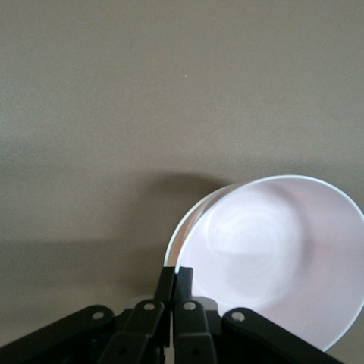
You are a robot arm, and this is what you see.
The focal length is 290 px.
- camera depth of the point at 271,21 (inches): 8.8
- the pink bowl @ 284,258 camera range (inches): 7.9
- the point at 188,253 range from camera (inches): 7.5
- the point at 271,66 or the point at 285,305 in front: point at 285,305
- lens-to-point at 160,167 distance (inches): 8.5
